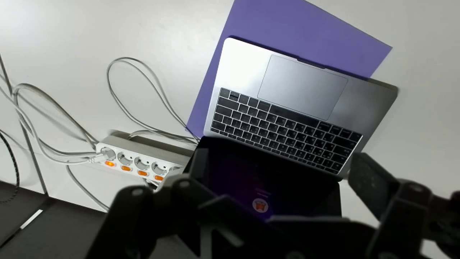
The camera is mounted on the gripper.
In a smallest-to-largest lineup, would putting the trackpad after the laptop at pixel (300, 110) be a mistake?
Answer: yes
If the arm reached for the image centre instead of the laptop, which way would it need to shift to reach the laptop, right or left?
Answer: right
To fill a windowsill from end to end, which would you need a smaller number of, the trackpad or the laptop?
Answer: the laptop
